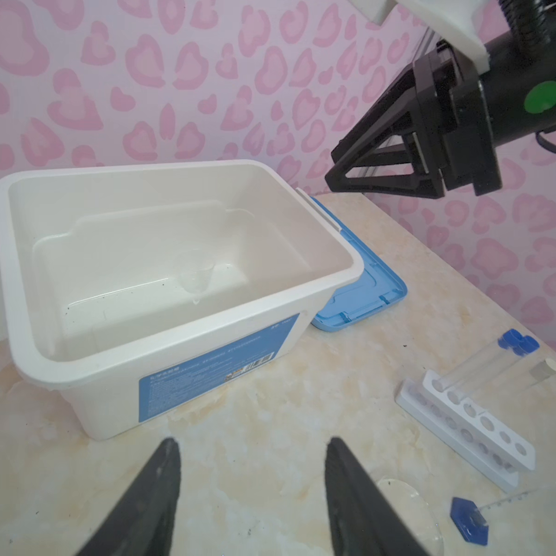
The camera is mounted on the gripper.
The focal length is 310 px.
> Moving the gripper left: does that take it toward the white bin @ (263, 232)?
no
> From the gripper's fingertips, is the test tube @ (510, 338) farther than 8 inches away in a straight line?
yes
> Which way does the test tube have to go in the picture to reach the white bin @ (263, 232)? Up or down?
up
